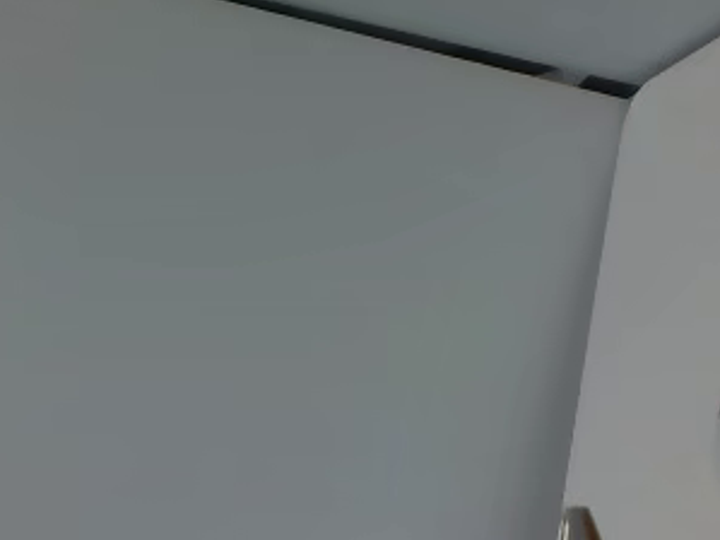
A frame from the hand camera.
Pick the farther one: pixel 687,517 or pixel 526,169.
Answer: That would be pixel 526,169.
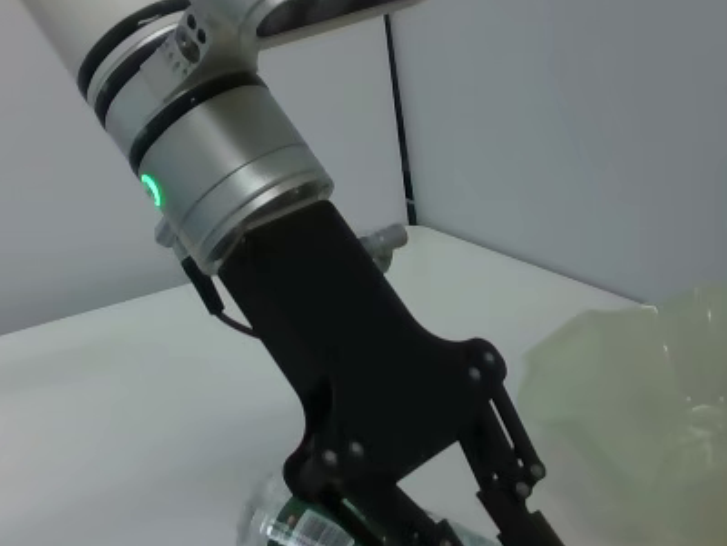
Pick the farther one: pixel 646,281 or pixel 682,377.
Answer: That would be pixel 646,281.
